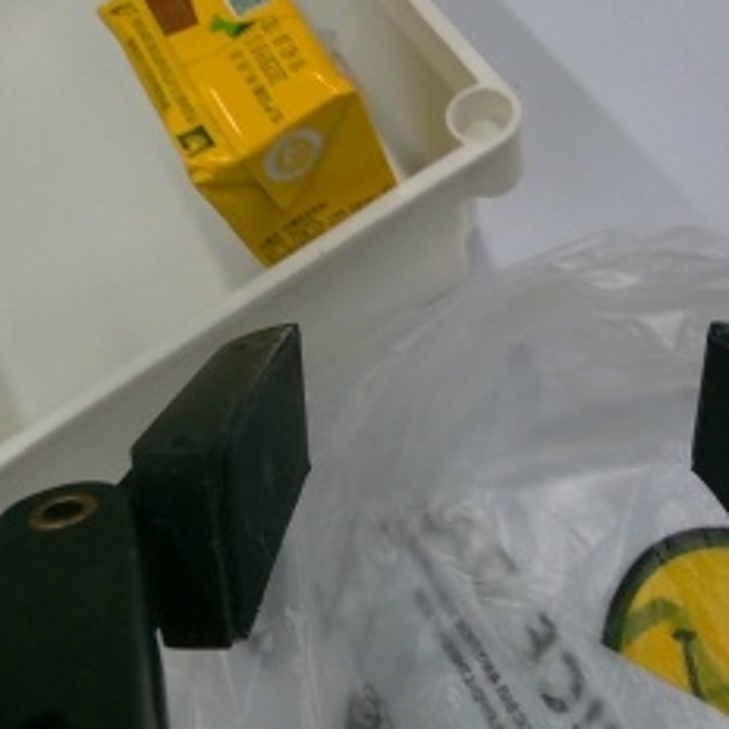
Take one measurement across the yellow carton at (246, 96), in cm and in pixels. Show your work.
Real size ≈ 3.7 cm
Edges: (176, 141), (322, 49)
Size in the image = √((322 - 176)² + (141 - 49)²) = 173 px
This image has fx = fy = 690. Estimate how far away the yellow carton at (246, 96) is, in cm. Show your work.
Distance = focal length × real size / size in the image = 690 × 3.7 / 173 = 14.8 cm
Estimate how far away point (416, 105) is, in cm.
23.0
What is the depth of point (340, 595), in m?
0.209
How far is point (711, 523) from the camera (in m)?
0.202
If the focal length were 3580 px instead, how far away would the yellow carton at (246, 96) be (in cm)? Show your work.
Distance = focal length × real size / size in the image = 3580 × 3.7 / 173 = 76.6 cm
